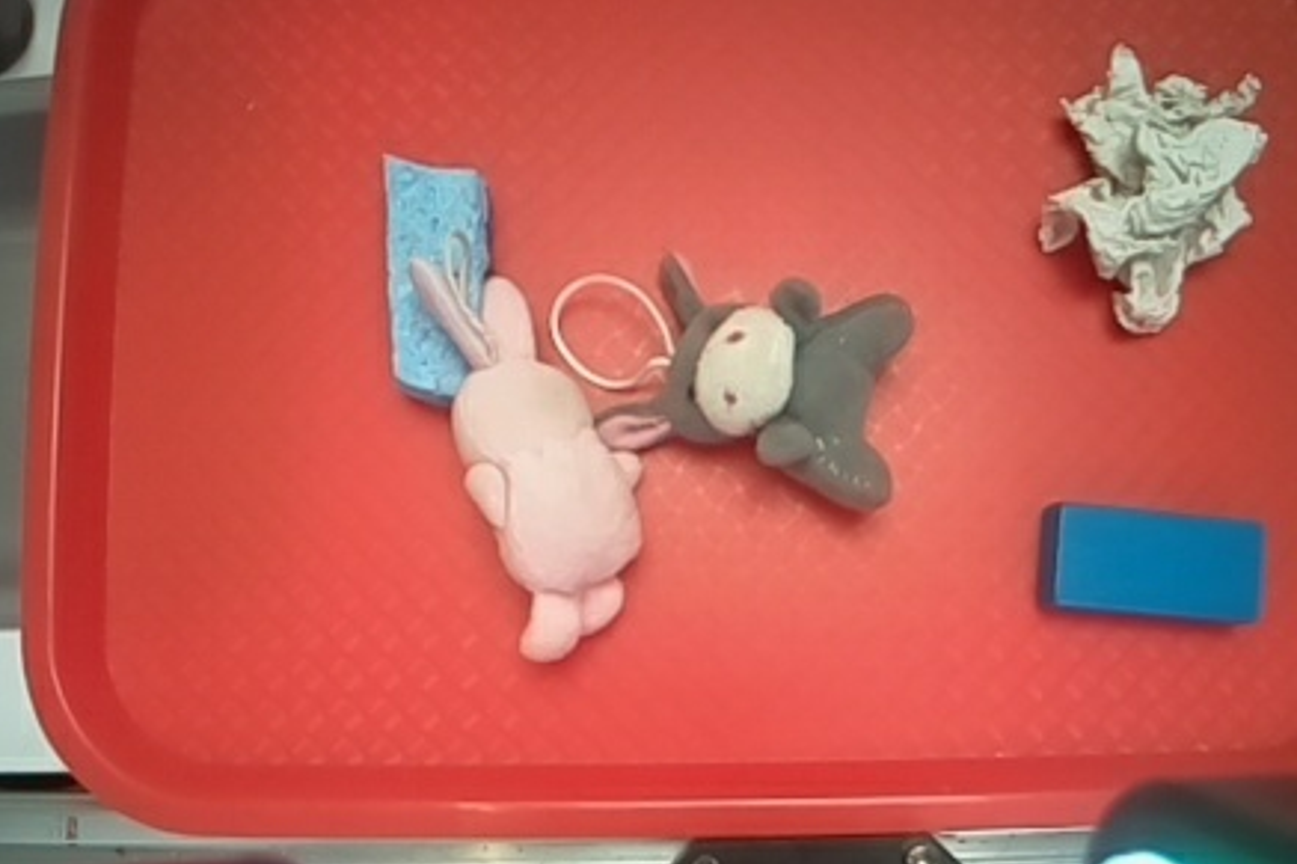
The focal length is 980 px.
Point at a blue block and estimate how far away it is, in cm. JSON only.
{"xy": [1150, 562], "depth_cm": 27.9}
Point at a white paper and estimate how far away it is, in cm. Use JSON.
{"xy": [1150, 179], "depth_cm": 26.9}
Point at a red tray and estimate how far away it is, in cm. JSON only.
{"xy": [102, 601], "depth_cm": 28.3}
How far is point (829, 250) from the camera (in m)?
0.29
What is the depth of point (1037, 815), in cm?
27.6
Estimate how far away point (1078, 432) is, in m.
0.29
